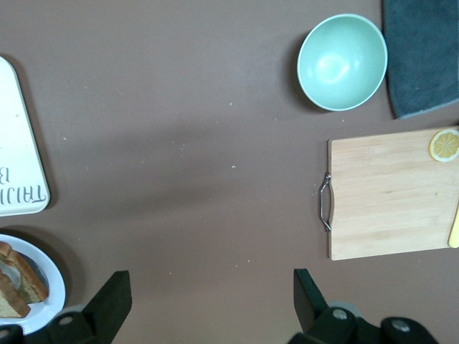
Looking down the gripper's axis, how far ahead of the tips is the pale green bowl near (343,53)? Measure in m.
0.293 m

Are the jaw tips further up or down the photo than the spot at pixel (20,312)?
up

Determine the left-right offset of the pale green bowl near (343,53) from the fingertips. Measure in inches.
right: 7.5 in

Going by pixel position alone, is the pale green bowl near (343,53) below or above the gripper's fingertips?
above

